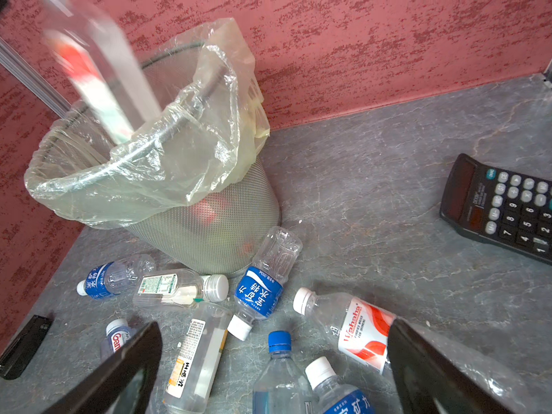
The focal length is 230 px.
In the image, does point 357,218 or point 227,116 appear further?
point 357,218

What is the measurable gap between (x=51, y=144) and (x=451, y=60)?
0.707 m

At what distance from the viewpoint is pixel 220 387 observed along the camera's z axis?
0.337 metres

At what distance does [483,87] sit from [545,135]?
0.496 ft

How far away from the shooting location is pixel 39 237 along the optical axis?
62.9 cm

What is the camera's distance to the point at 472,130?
43.0 centimetres

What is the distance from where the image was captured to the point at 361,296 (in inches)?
13.50

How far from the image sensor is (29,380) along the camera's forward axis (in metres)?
0.446

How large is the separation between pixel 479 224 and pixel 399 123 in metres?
0.260

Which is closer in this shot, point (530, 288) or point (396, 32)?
point (530, 288)

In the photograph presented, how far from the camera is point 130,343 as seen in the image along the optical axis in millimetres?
79

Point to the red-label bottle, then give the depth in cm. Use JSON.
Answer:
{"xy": [356, 329], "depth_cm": 26.8}

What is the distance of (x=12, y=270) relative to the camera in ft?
1.892

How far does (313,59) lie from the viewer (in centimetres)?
50.2

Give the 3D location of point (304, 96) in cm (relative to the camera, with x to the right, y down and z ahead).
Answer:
(7.0, -25.8, 57.2)

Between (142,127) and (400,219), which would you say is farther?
(400,219)

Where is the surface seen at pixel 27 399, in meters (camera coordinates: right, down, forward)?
(-0.456, 0.330, 0.425)

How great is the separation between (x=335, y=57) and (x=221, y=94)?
39.2 centimetres
